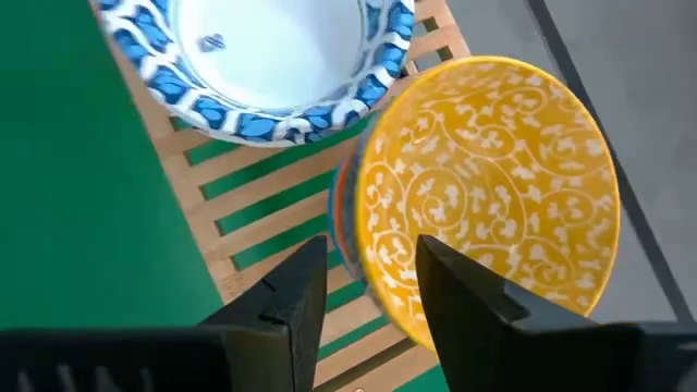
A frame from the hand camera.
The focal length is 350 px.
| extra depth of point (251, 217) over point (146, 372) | 22cm |
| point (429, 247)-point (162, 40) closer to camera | Point (429, 247) |
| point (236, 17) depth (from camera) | 25cm |
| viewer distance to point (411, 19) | 22cm |
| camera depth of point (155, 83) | 19cm |
